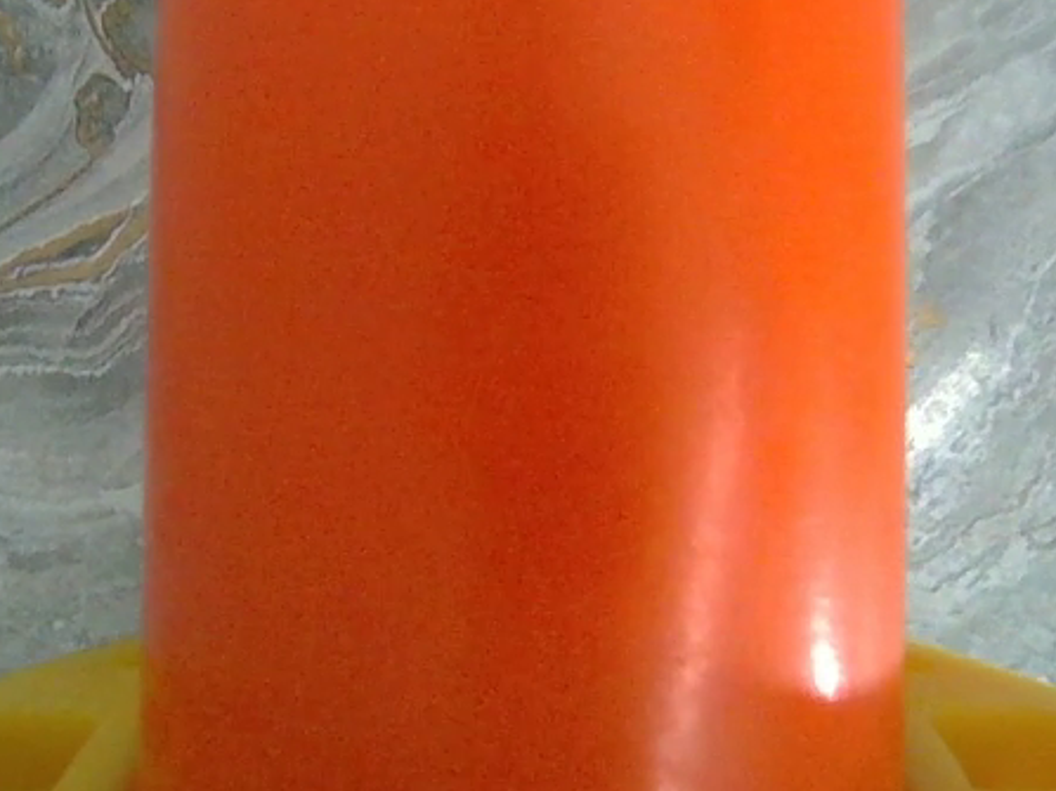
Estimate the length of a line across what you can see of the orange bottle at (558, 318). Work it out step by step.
True span ≈ 5.2 cm
Opposite edges: (152, 318), (903, 318)
Apparent span = 903 − 152 = 751 px
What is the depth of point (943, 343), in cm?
14.1
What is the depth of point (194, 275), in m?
0.060
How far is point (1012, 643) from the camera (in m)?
0.141
